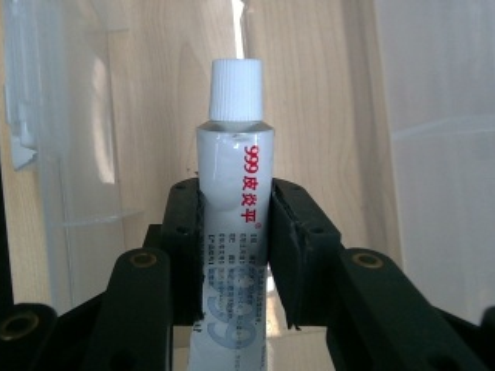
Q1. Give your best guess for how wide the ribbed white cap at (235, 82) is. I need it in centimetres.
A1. 1.4 centimetres

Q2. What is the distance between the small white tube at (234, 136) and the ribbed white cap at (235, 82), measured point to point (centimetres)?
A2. 1.5 centimetres

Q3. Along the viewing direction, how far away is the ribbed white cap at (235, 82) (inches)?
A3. 3.5 inches

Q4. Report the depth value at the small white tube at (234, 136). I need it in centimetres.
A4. 8.7 centimetres

